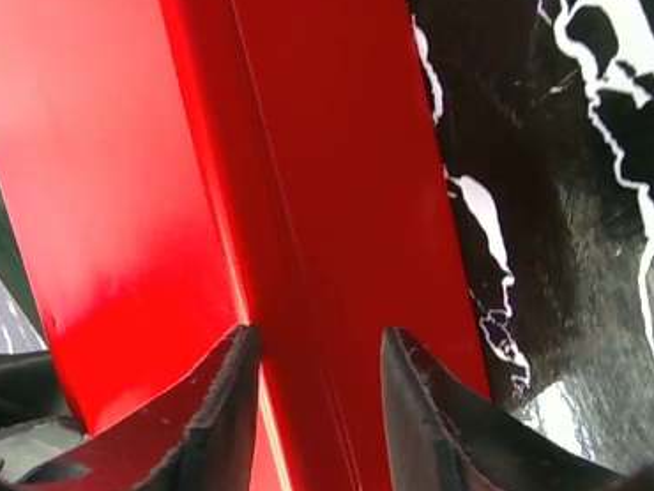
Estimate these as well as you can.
Operator: Which is the far one, the point at (575, 287) or the box at (197, 119)? Answer in a sentence.
Robot: The more distant is the point at (575, 287).
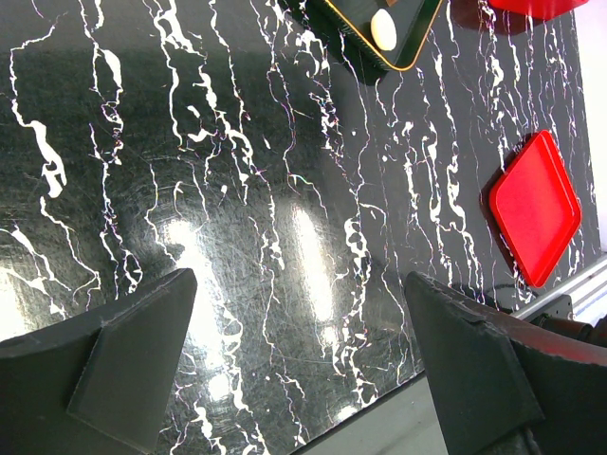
Operator: Which is the far one, the cream candy at (384, 28) or the point at (94, 160)? Answer in a sentence.
Robot: The more distant is the cream candy at (384, 28).
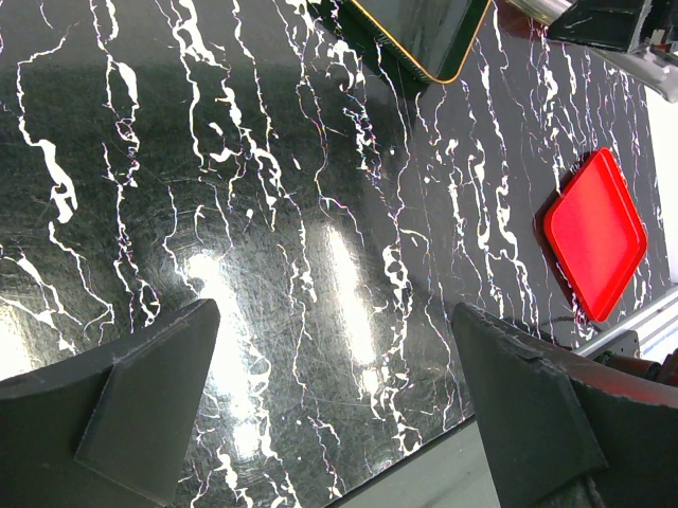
Operator: Which is the far one, the flat red lid at (595, 233) or the orange-rimmed tray at (424, 31)? Answer in a sentence.
Robot: The more distant is the flat red lid.
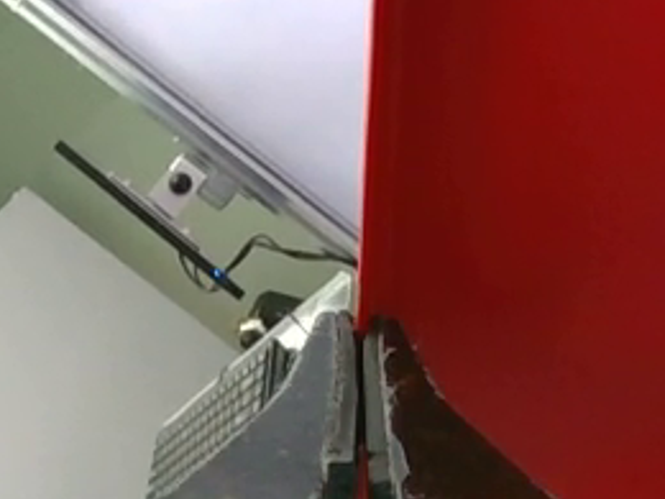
Operator: Which is the far one, the point at (170, 285) or the point at (295, 157)? Answer in a sentence.
Robot: The more distant is the point at (170, 285).
